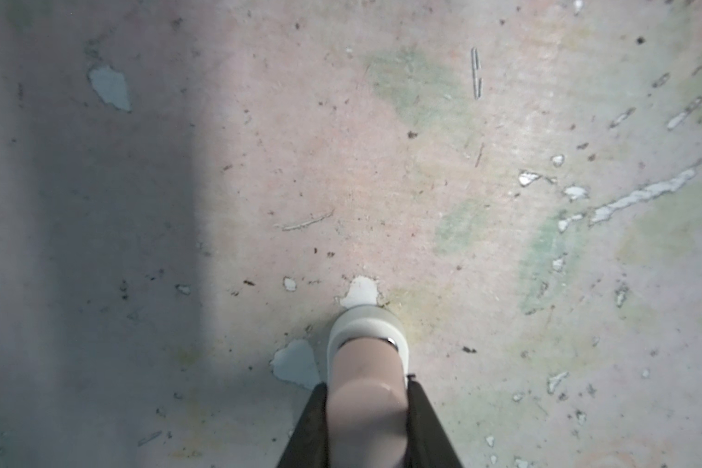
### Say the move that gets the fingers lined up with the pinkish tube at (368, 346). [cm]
right 0.2 cm, up 1.9 cm

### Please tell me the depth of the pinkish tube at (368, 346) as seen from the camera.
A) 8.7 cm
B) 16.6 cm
A

